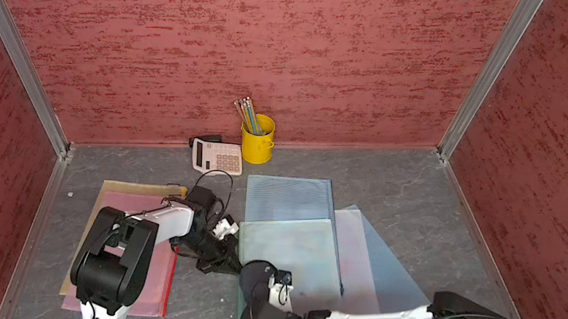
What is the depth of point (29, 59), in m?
1.024
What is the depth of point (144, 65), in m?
1.038
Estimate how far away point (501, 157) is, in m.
1.019
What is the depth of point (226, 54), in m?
1.009
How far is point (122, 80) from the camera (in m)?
1.077
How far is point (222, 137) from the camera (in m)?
1.243
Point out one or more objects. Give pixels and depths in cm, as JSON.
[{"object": "yellow pen cup", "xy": [257, 142], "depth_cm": 113.6}, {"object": "coloured pencils bundle", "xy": [244, 107], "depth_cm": 109.8}]
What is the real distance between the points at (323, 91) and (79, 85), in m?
0.668
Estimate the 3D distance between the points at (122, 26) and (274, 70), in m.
0.387
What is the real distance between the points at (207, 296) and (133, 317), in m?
0.171
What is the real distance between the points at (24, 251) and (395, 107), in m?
1.088
